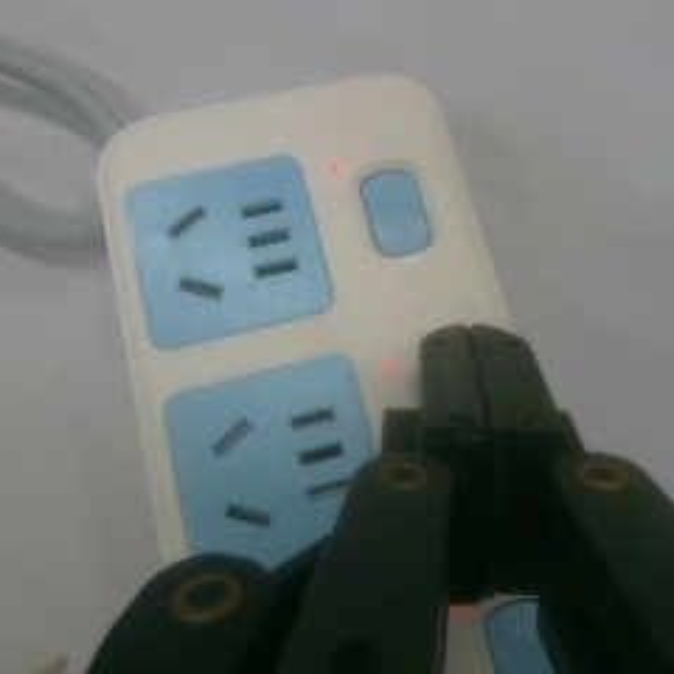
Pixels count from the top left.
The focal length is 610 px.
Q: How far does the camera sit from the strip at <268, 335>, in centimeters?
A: About 11.2 centimeters.
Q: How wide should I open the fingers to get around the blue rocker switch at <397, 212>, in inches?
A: Around 0.4 inches, I'd say.
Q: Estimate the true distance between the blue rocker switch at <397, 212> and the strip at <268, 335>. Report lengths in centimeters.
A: I'd say 3.5 centimeters.
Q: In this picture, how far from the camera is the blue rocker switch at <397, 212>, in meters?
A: It's 0.120 meters away.
